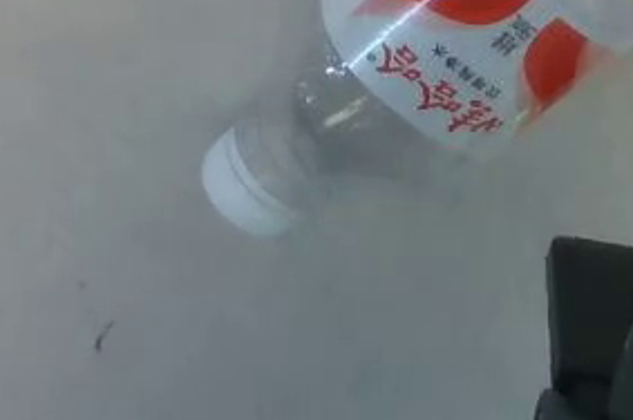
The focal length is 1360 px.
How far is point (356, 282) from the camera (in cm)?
44.7
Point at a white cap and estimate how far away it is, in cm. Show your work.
Pixel: (262, 215)
Opposite edges: (210, 151), (275, 236)
Size in pixels = sqrt((275 - 210)^2 + (236 - 151)^2) = 107 px
True size ≈ 2.9 cm
Distance = focal length * true size / size in pixels = 1360 * 2.9 / 107 = 36.9 cm
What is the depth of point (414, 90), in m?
0.319
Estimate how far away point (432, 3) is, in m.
0.307
